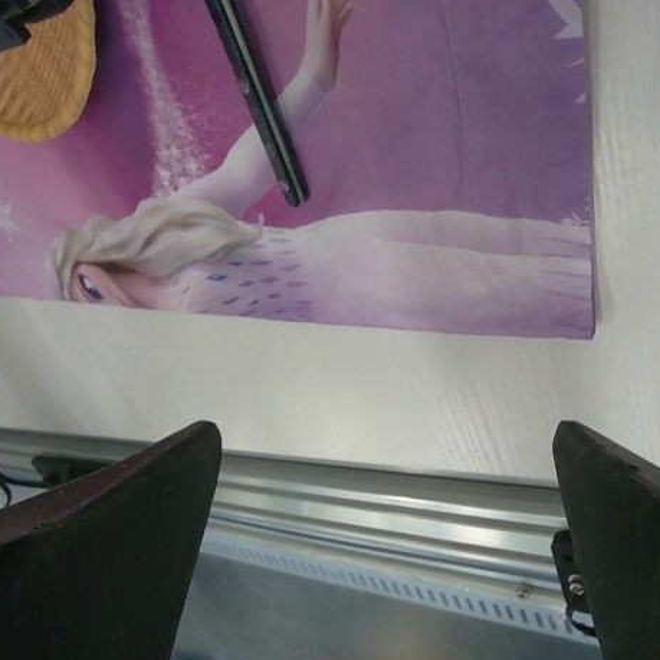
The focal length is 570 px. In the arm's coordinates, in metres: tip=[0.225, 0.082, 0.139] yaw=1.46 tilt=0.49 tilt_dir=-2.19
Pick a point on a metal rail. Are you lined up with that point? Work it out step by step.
Metal rail: at (371, 503)
Spot straight below the gripper: (514, 238)
Error right in the image: about -0.077 m
Error up in the image: about -0.235 m
Image right, in the arm's axes = (cos(yaw), sin(yaw)) = (cos(1.46), sin(1.46)) = (0.111, 0.994)
Image up, in the arm's axes = (-sin(yaw), cos(yaw)) = (-0.994, 0.111)
Move = error right * image right + error up * image up = -0.077 * (0.111, 0.994) + (-0.235) * (-0.994, 0.111) = (0.225, -0.103) m
New position = tip + move = (0.225, 0.082) + (0.225, -0.103) = (0.450, -0.021) m
Length of the move = sqrt(0.225^2 + (-0.103)^2) = 0.247 m
Lined up (within 0.02 m)? 0.247 >= 0.02, so no
